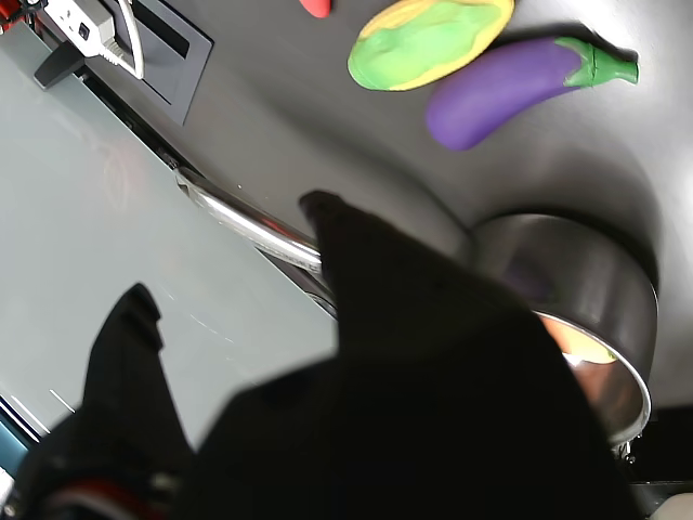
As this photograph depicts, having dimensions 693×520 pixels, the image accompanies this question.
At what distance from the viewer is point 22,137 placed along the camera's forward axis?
1.655 ft

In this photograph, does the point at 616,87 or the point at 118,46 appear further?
the point at 118,46

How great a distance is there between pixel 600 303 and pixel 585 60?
0.141 metres

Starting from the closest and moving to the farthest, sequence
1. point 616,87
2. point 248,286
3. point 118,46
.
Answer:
point 616,87
point 118,46
point 248,286

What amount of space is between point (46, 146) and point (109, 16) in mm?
220

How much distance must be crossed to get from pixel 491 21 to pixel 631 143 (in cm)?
11.7

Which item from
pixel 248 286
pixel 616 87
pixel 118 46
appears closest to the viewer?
pixel 616 87

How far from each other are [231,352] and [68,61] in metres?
0.471

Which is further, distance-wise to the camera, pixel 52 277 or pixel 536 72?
pixel 52 277

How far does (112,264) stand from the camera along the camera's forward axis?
1.795 ft

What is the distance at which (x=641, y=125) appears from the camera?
21.5cm

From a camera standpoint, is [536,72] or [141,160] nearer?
[536,72]

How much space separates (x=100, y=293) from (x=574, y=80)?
1.828 feet

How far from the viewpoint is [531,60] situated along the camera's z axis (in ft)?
0.684

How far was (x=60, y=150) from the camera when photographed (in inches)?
20.95

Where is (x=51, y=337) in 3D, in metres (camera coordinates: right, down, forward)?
(-0.364, 0.095, 0.499)

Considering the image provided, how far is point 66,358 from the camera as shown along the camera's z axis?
1.659ft

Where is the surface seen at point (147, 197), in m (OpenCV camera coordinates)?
(-0.249, -0.087, 0.577)

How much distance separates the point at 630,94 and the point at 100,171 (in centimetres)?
59.9

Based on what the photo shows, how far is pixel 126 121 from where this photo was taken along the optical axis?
575 mm

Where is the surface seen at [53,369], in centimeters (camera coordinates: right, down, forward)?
(-36.3, 13.8, 49.6)

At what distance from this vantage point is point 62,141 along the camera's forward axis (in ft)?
1.754

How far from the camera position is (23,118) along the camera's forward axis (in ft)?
1.662
